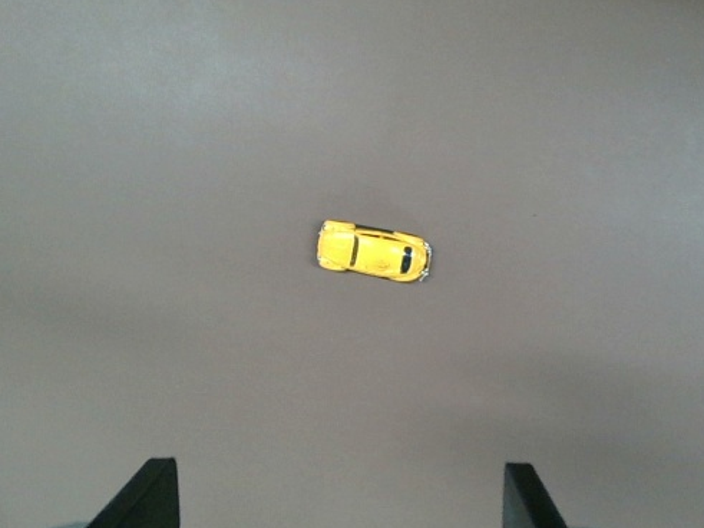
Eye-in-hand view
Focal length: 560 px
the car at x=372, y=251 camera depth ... 516 millimetres
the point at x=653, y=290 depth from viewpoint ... 536 millimetres
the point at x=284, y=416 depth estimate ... 587 millimetres
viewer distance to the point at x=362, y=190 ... 548 millimetres
